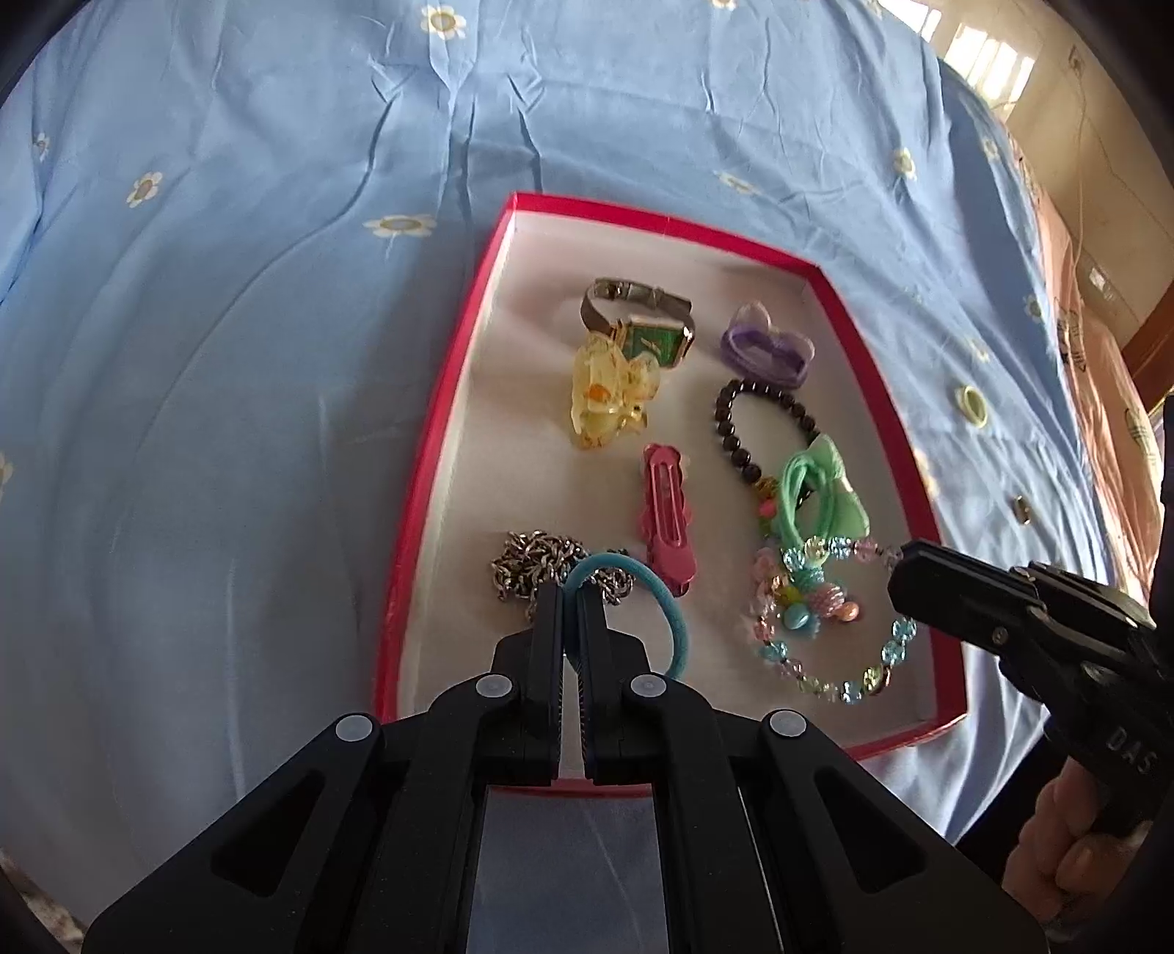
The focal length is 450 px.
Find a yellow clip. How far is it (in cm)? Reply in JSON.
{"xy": [608, 400], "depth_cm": 16.2}
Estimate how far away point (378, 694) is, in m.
0.099
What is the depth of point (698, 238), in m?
0.251
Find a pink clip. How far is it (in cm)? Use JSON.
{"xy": [666, 514], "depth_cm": 15.7}
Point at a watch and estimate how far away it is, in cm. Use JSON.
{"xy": [650, 330], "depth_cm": 19.1}
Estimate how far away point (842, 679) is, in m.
0.138
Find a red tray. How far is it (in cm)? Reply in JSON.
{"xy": [877, 382], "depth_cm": 19.8}
